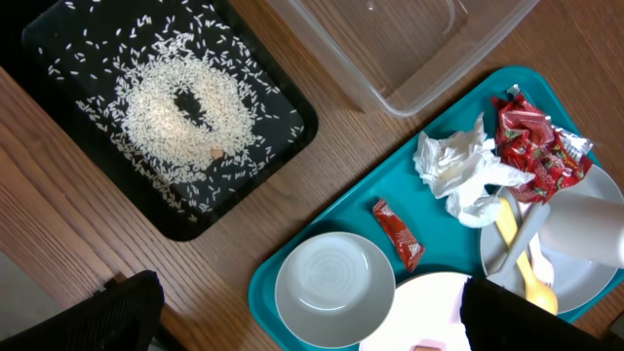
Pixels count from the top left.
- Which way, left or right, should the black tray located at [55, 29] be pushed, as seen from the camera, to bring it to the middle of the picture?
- Right
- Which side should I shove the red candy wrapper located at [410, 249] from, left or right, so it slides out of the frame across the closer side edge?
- Left
